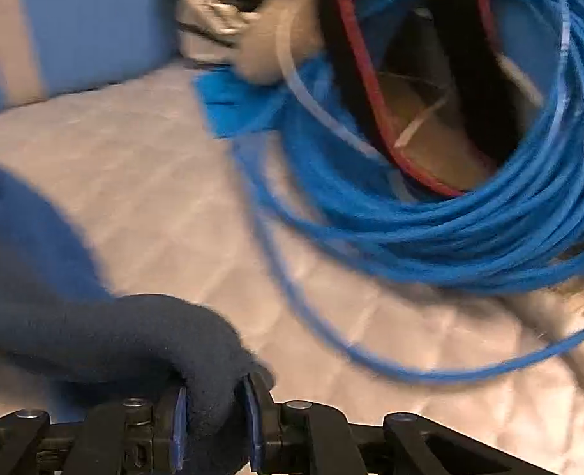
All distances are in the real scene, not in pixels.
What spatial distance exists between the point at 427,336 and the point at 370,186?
0.379ft

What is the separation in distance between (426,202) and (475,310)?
74mm

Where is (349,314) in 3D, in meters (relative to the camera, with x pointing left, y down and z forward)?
(-0.033, 0.042, 0.268)

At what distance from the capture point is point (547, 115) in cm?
23.7

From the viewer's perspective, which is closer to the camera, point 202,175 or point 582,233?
point 582,233

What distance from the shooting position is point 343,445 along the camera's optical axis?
7.9cm

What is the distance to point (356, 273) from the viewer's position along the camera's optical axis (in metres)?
0.289

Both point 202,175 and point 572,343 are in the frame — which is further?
point 202,175

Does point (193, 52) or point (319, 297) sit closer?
point (319, 297)

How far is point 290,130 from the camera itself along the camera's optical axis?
1.214ft

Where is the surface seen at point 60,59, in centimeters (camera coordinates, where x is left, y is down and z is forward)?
(21.9, -18.0, 41.5)

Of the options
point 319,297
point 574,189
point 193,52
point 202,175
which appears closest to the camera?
point 574,189

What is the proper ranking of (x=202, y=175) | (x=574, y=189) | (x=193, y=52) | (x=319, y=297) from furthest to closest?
(x=193, y=52)
(x=202, y=175)
(x=319, y=297)
(x=574, y=189)

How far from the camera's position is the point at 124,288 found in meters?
0.279

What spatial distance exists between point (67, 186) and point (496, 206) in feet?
0.990

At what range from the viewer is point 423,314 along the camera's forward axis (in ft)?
0.877

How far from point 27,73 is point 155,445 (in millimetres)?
441

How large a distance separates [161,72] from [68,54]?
0.099m

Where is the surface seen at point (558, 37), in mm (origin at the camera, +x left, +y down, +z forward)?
(-164, -121, 244)

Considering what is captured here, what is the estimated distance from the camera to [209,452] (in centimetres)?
12.3

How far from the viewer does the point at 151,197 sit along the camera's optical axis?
0.339m

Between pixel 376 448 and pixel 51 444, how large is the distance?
6.1cm

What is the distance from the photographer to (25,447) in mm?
67
